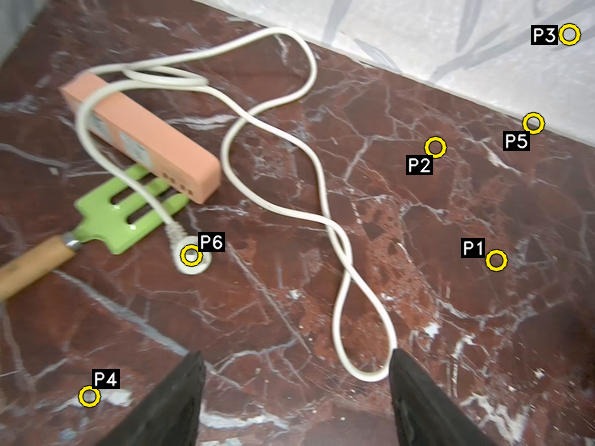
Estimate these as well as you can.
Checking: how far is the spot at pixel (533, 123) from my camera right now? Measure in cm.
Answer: It's roughly 46.5 centimetres from the lens.
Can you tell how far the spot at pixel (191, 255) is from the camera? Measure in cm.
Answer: Close to 23.3 centimetres.
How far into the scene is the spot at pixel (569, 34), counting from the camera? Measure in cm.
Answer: 36.8 centimetres or so.
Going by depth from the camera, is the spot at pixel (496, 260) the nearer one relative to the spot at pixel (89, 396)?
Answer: no
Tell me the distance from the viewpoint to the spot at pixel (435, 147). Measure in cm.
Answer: 39.0 centimetres from the camera.
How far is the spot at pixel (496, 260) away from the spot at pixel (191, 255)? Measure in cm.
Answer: Approximately 40.1 centimetres.
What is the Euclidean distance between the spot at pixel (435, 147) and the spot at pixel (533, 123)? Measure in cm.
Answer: It comes to 24.3 centimetres.
